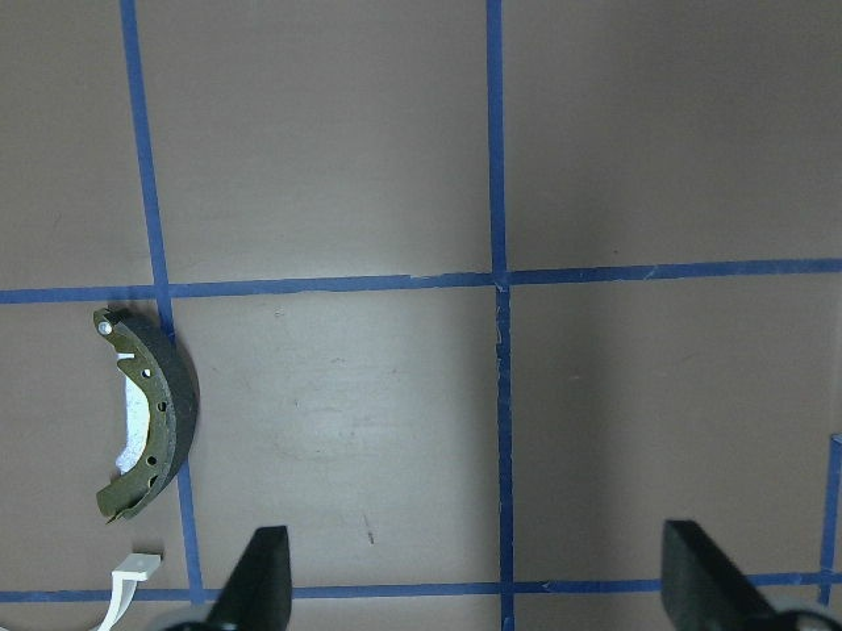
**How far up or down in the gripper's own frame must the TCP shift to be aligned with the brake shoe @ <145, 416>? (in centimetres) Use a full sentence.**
The gripper's vertical error to the brake shoe @ <145, 416>, expressed in its own frame, is 4.4 centimetres down.

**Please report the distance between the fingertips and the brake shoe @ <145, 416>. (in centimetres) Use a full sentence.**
The Euclidean distance from the gripper fingertips to the brake shoe @ <145, 416> is 34.7 centimetres.

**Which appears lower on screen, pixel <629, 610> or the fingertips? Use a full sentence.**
Pixel <629, 610> is lower in the photo.

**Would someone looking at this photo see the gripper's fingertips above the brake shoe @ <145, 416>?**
No.

